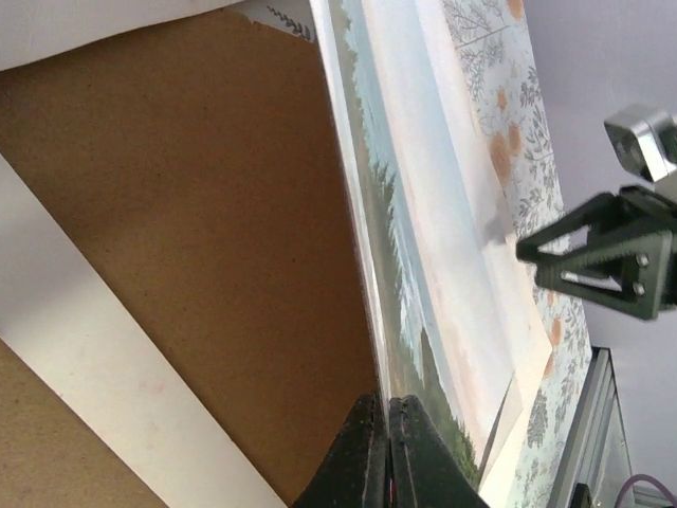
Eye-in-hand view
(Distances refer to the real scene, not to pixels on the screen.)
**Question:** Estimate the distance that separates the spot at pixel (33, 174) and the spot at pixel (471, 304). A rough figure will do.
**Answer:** ~25cm

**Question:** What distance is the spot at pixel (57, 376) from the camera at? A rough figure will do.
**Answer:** ~12cm

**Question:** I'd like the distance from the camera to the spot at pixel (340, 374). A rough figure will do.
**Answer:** ~20cm

